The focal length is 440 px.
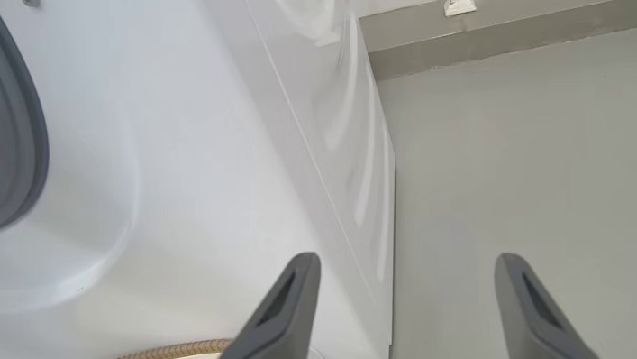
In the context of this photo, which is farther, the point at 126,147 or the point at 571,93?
the point at 571,93

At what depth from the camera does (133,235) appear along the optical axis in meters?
0.360

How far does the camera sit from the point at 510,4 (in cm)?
105.7

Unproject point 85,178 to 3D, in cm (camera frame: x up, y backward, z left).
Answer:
(-0.1, -35.4, 16.9)

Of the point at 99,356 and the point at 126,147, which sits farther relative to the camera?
the point at 99,356

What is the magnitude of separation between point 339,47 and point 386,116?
46.1 cm

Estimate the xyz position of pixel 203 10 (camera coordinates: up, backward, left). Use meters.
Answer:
(0.085, -0.248, 0.057)

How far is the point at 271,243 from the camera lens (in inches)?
13.62

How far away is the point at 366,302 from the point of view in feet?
1.420

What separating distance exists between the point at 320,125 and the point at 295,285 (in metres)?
0.303

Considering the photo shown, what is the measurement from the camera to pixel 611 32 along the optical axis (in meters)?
0.942

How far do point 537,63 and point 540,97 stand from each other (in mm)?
150

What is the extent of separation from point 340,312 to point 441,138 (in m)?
0.529

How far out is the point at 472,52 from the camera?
103.6 cm

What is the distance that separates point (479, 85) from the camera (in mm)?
948

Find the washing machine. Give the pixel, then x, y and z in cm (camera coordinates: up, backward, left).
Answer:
(176, 96), at (4.7, -27.9, 8.1)

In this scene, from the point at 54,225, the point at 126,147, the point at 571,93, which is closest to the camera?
the point at 126,147

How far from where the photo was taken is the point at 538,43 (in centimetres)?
99.2
